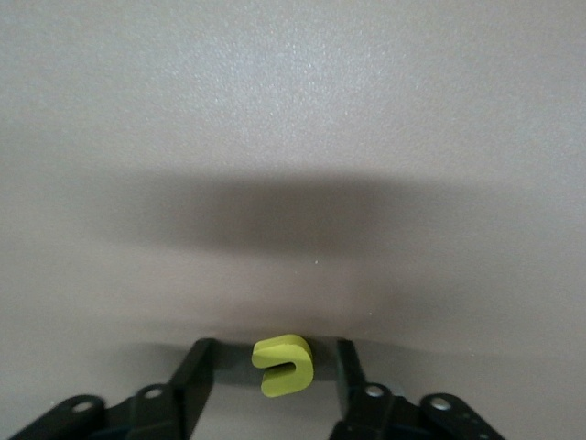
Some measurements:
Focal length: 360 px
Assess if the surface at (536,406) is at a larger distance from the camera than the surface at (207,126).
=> Yep
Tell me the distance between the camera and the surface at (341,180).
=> 13.9 cm
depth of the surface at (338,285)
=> 14.8 cm
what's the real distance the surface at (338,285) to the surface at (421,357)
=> 5.1 cm
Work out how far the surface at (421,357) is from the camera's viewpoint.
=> 15.6 cm
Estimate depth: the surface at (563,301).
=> 15.0 cm
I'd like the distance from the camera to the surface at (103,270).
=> 14.7 cm
